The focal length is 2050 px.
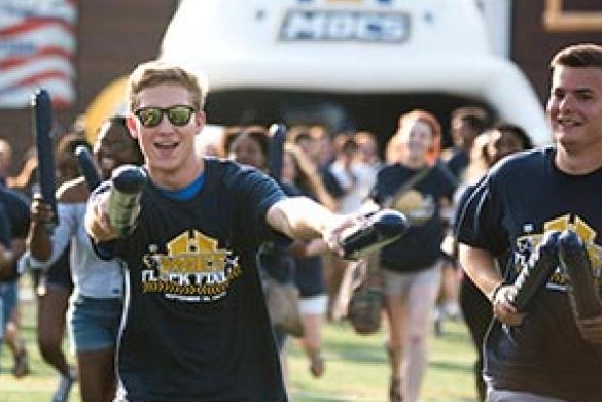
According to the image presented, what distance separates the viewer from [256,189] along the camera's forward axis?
596cm

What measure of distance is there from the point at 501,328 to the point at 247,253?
81cm

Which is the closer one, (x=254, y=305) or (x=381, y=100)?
(x=254, y=305)

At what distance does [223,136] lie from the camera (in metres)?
11.8

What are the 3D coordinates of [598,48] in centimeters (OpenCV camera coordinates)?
(88, -45, 607)

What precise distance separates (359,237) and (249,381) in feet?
5.28

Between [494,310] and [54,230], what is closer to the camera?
[494,310]

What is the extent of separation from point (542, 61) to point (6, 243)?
20.3m

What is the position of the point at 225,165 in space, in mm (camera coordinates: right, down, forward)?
(-223, -105, 6084)

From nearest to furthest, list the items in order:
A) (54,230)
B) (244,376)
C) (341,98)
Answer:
(244,376) → (54,230) → (341,98)

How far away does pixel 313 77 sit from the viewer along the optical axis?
21774 millimetres

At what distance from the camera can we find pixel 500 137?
993 centimetres

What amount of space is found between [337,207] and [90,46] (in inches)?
467

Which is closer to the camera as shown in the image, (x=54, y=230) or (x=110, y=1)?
(x=54, y=230)

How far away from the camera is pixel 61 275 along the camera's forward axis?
1109 cm

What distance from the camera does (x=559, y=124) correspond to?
6.00 meters

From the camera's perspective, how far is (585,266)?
5218 mm

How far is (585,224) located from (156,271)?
1.25m

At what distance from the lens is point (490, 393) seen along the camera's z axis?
618 centimetres

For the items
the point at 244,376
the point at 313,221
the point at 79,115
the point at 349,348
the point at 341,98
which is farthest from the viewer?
the point at 79,115

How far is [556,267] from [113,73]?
82.6 ft

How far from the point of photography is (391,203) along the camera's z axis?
12.0 m

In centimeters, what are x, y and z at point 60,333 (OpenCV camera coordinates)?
(-133, 73, 1130)
